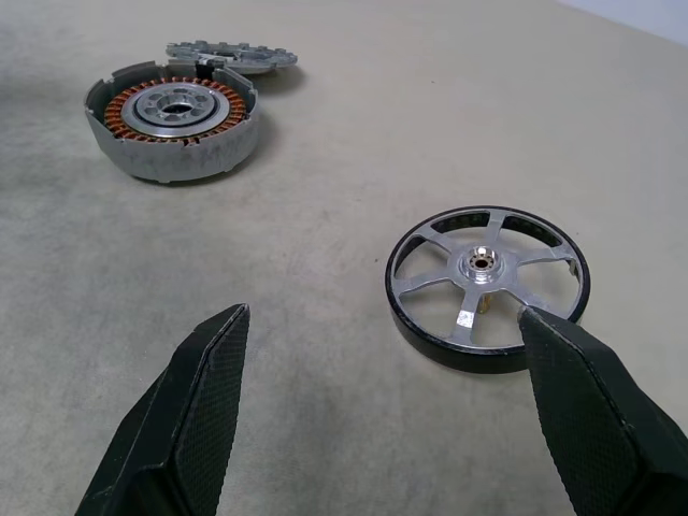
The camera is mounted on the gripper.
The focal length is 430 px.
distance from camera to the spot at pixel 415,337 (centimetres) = 16.9
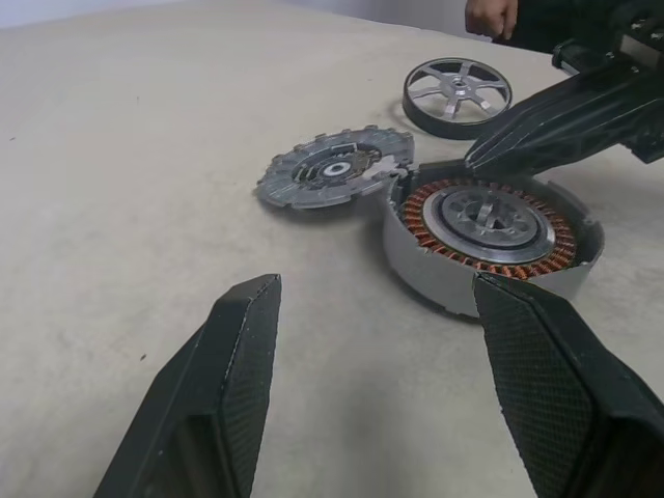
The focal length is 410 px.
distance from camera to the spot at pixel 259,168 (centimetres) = 25.7
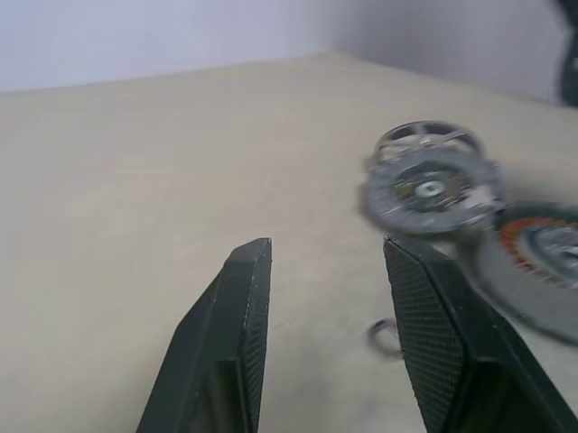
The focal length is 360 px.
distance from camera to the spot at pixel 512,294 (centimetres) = 17.3
